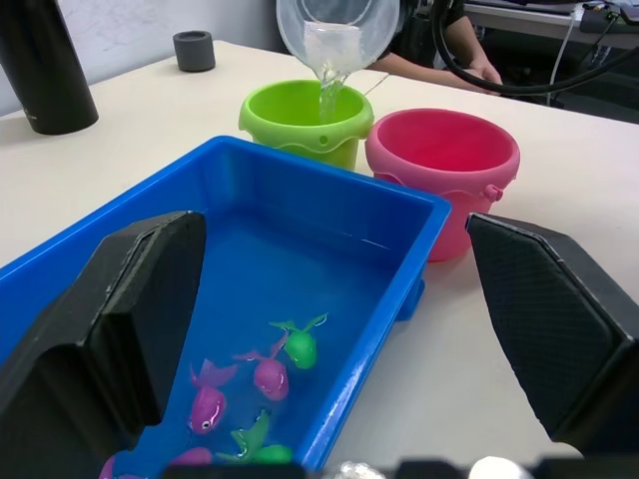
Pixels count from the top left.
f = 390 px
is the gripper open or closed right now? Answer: the gripper is open, with its two dark jaws spread wide apart.
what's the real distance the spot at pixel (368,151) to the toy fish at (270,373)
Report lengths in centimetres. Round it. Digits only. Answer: 18
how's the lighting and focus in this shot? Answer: bright and mostly clear, slightly soft
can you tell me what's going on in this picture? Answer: water is being poured from a clear container into a green bucket next to a pink one, with a blue tray of pink and green toy fish in front of a robot gripper.
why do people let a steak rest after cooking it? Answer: resting helps the meat hold on to its juices when you slice it.
